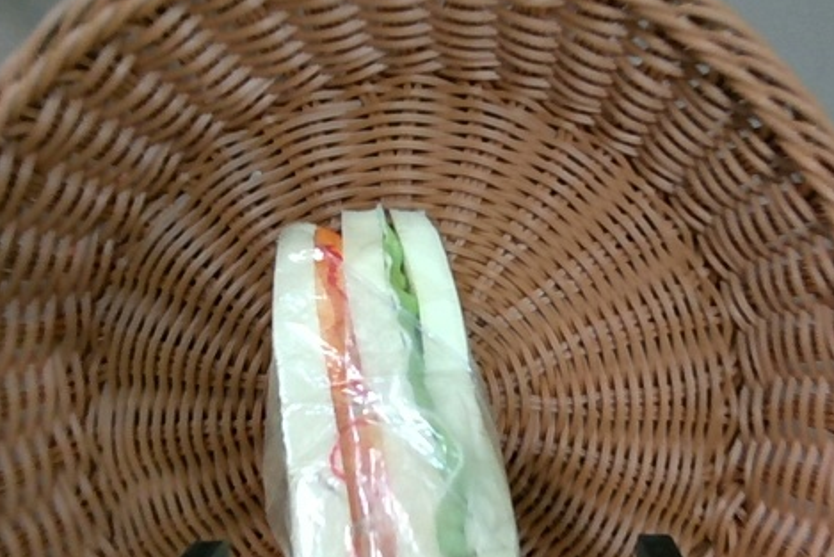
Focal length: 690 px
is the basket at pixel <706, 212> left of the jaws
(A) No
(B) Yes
(A) No
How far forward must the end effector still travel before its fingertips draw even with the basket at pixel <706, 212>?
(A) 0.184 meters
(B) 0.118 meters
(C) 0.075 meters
(C) 0.075 meters
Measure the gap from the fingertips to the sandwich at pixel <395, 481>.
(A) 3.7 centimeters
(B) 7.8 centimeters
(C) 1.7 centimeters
(C) 1.7 centimeters
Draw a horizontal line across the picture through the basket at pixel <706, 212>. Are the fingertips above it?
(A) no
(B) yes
(A) no
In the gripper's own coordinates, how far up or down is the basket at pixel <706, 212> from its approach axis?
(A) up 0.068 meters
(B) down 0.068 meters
(A) up 0.068 meters
